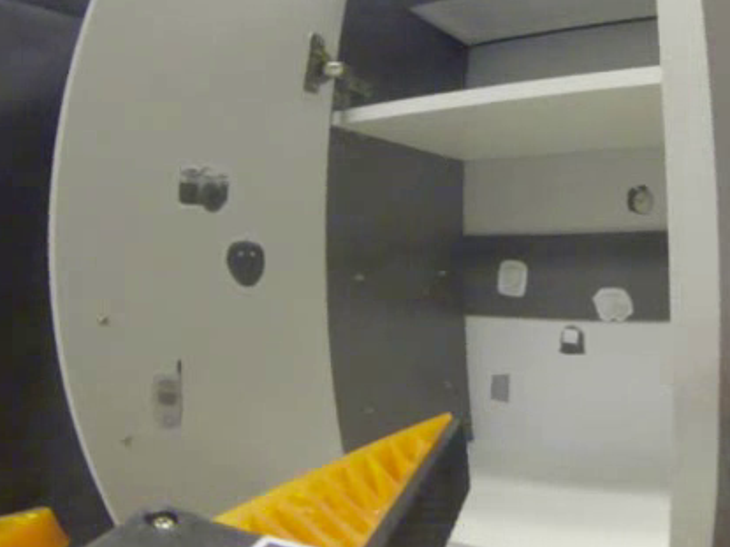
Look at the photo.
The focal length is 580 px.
[INFO] d(pixel (273, 255), pixel (685, 25)) (centimeters): 42.4
[INFO] viewer distance to pixel (340, 67) (centimeters): 52.2
[INFO] pixel (467, 377) distance to camera (centimeters): 79.7
[INFO] pixel (203, 433) depth value (centimeters): 42.8
